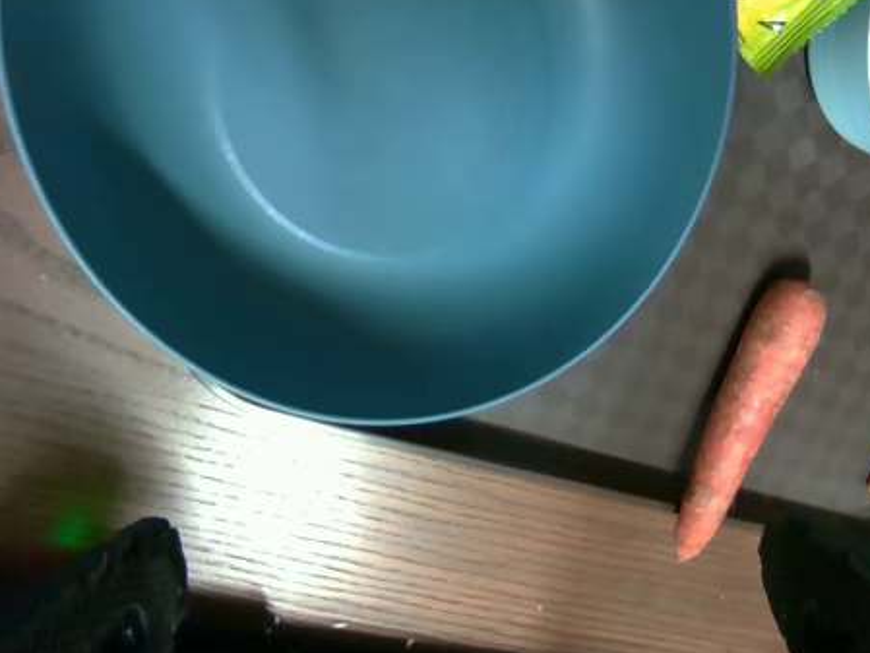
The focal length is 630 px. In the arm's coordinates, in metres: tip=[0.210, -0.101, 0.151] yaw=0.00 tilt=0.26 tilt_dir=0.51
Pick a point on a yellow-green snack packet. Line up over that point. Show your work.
Yellow-green snack packet: at (787, 6)
Going straight down, the gripper lands at: (375, 292)
Offset right in the image ≈ 0.134 m
Offset up in the image ≈ 0.097 m
Image right, in the arm's axes = (cos(yaw), sin(yaw)) = (cos(0.00), sin(0.00)) = (1.000, 0.000)
Image up, in the arm's axes = (-sin(yaw), cos(yaw)) = (0.000, 1.000)
Move = offset right · image right + offset up · image up = 0.134 · (1.000, 0.000) + 0.097 · (0.000, 1.000) = (0.134, 0.097) m
New position = tip + move = (0.210, -0.101) + (0.134, 0.097) = (0.344, -0.004) m
Length of the move = √(0.134² + 0.097²) = 0.165 m
Lined up to begin with (within 0.02 m)? 0.165 ≥ 0.02, so no
